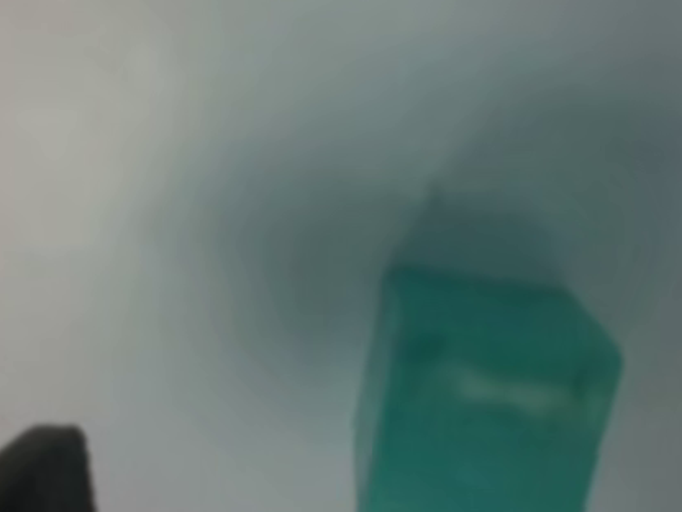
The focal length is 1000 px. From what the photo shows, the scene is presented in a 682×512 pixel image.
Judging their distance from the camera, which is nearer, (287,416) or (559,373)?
(559,373)

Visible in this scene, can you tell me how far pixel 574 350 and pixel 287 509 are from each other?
0.071 meters

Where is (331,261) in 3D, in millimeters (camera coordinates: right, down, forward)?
(-2, 1, 197)

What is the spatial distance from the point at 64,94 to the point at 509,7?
85mm

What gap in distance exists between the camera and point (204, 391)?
0.659 ft

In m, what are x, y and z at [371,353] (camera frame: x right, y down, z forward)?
(0.006, 0.019, 0.198)

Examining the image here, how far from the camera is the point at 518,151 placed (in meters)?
0.195

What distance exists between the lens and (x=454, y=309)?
0.182 metres

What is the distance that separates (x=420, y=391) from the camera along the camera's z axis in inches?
6.60

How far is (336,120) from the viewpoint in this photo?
0.629 ft

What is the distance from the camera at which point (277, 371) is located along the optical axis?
7.91 inches

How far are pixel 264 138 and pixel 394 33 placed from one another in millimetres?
32

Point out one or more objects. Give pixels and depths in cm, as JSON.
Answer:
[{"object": "teal-green block", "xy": [484, 402], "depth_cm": 16.9}]

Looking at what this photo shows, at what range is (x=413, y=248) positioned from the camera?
0.648 ft

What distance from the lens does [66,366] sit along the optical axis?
198 millimetres

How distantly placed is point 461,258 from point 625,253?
0.034 m
